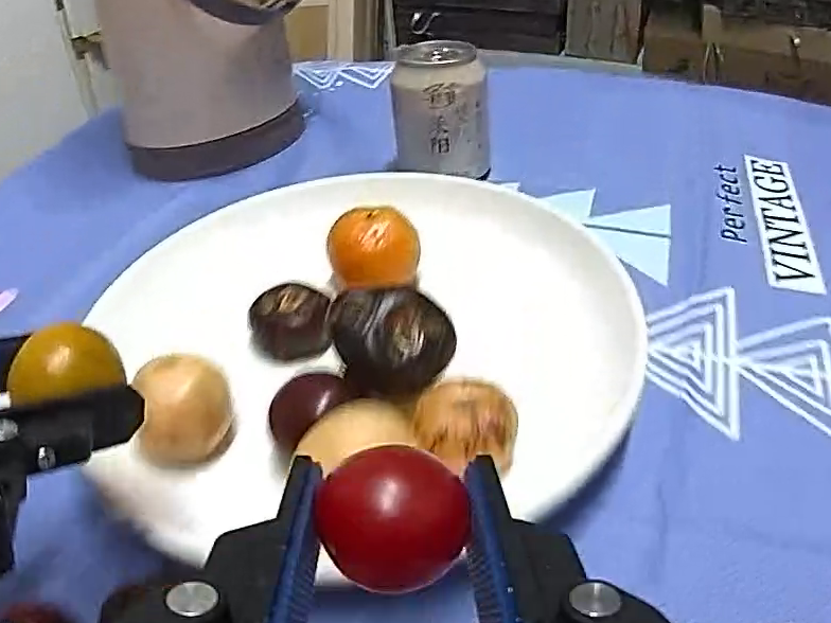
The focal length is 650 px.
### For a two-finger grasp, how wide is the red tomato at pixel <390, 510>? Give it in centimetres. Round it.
My estimate is 3 centimetres.

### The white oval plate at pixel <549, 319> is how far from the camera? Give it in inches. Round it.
Estimated at 12 inches.

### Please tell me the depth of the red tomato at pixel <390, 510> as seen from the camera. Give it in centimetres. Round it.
Depth: 10 centimetres.

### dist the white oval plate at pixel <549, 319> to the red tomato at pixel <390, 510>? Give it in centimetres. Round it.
Roughly 21 centimetres.

